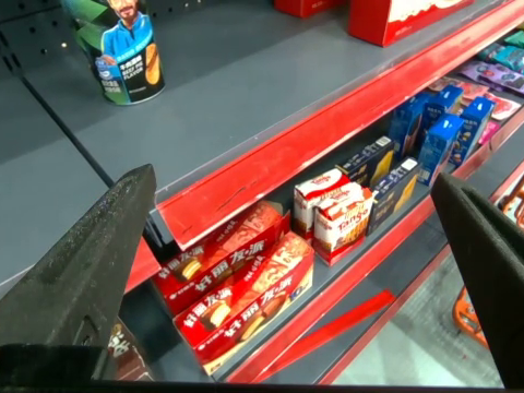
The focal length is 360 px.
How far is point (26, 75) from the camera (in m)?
0.389
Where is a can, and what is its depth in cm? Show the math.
Pixel: (114, 28)
Opposite edges: (86, 55), (152, 38)
Apparent span = √((152 − 86)² + (55 − 38)²) = 68 px
True span ≈ 5.8 cm
Depth = focal length × true span / apparent span = 360 × 5.8 / 68 = 30.7 cm
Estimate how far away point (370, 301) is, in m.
1.036
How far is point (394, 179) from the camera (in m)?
0.684
